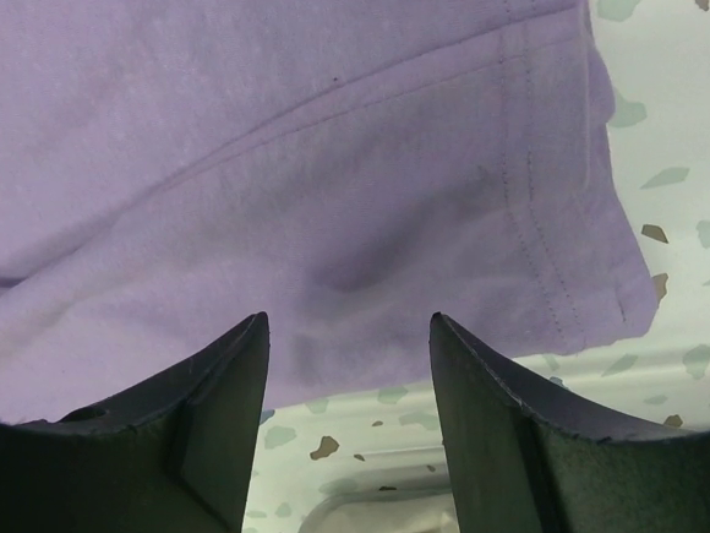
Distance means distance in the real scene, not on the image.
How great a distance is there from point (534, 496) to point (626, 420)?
0.018 meters

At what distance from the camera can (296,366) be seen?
195mm

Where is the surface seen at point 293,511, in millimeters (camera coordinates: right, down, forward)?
(-34, 133, 260)

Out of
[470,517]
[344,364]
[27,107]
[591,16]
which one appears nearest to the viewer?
[470,517]

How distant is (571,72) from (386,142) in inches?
2.17

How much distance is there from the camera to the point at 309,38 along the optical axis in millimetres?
138

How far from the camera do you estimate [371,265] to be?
17.2cm

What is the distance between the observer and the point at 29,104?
156 millimetres

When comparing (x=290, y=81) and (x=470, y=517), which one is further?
(x=290, y=81)

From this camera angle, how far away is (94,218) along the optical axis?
0.176 metres

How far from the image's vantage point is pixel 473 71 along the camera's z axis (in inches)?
5.36

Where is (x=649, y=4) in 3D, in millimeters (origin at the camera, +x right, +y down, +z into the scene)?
(78, -70, 127)

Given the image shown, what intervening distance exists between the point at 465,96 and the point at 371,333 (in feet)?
0.303

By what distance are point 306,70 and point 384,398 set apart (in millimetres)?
137

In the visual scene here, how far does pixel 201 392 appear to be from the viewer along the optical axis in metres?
0.087

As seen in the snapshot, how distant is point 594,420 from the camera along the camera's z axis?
69mm

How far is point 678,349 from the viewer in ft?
0.596

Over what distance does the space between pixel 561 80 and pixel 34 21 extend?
156 millimetres

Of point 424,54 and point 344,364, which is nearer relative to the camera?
point 424,54

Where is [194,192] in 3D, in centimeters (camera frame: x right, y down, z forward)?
(-5.3, -2.4, 15.9)

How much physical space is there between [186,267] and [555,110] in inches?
5.25

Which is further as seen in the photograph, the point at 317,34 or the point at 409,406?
the point at 409,406

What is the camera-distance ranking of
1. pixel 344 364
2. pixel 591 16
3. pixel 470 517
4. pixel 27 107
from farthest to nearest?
1. pixel 344 364
2. pixel 27 107
3. pixel 591 16
4. pixel 470 517
